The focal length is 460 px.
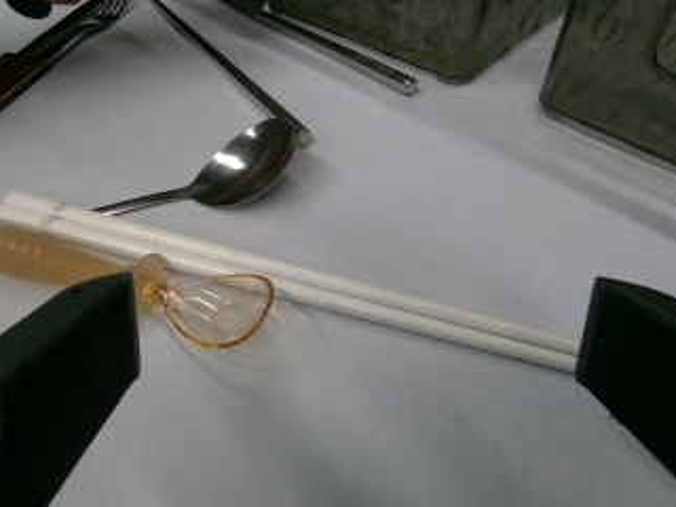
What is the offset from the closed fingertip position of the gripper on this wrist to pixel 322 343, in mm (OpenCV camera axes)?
(-7, 22, 32)

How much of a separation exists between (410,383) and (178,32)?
26.3cm

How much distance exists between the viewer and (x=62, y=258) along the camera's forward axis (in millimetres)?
157

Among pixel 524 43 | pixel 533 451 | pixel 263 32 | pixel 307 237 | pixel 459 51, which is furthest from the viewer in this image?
pixel 263 32

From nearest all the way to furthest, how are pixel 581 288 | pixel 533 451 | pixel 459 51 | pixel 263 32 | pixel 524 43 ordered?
pixel 533 451 → pixel 581 288 → pixel 459 51 → pixel 524 43 → pixel 263 32

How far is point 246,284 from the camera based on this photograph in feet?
0.51

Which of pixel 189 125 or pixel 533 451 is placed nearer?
pixel 533 451

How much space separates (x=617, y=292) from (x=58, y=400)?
9.1 cm

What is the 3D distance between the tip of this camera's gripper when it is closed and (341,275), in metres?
0.05

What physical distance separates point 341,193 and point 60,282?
0.354 feet

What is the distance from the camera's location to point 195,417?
5.23 inches

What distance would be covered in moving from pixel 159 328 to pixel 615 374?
0.13 m

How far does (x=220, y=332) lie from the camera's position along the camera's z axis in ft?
0.48

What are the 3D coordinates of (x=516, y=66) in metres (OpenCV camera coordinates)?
(0.085, -0.090, 0.225)

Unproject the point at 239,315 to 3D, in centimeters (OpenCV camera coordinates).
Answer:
(-3.3, 2.1, 15.1)

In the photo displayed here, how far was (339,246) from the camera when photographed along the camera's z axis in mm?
168

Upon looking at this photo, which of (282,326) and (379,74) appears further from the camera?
(379,74)

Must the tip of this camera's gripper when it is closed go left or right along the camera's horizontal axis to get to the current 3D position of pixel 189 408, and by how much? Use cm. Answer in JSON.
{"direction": "left", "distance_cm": 4.6}

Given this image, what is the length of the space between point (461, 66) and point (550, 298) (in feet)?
0.40

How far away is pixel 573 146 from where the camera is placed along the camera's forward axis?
0.19 meters

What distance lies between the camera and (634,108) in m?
0.17

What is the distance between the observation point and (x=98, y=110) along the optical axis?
0.24 meters

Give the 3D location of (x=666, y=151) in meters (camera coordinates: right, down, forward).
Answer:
(0.120, -0.038, 0.176)

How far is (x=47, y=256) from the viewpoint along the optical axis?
0.16 metres

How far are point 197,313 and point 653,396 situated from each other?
0.12 metres

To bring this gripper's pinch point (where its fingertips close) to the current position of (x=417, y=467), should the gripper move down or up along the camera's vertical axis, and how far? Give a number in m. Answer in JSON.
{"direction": "down", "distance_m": 0.049}

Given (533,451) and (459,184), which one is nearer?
(533,451)
